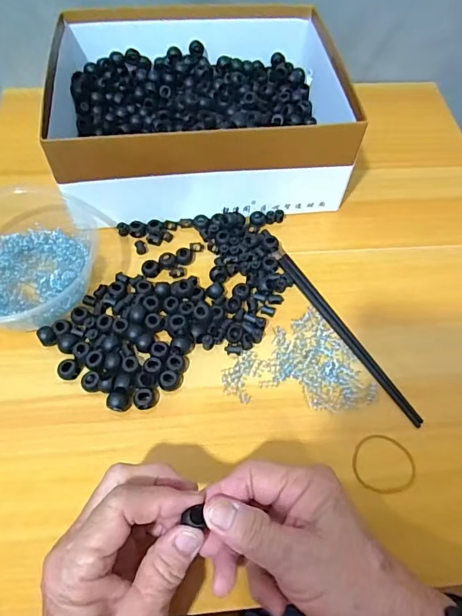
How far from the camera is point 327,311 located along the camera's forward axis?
407 millimetres

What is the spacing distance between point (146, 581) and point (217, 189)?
13.55 inches

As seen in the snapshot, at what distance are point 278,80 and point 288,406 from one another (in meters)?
0.40

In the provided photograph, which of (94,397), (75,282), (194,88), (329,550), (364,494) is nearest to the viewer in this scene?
(329,550)

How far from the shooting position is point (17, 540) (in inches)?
12.07

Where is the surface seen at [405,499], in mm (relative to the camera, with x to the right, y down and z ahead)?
(134, 147, 326)

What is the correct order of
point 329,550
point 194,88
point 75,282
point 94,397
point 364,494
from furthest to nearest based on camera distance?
point 194,88, point 75,282, point 94,397, point 364,494, point 329,550

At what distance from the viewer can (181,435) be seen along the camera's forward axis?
1.131 ft

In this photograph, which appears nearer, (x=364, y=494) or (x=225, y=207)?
(x=364, y=494)

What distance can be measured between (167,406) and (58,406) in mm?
89

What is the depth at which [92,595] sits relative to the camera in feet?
0.73

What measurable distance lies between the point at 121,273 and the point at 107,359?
9.5cm

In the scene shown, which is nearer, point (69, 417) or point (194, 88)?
point (69, 417)

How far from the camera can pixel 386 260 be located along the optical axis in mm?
446

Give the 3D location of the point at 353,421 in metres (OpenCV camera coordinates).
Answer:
(0.102, 0.094, 0.354)

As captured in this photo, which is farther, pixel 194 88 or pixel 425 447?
pixel 194 88

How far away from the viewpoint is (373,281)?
431 millimetres

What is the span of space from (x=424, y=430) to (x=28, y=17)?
2.012ft

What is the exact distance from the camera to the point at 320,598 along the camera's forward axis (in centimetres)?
22.1

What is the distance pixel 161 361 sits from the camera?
14.43 inches

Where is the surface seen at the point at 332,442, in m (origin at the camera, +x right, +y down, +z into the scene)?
(0.082, 0.110, 0.346)

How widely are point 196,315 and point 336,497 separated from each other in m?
0.19

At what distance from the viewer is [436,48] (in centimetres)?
58.3
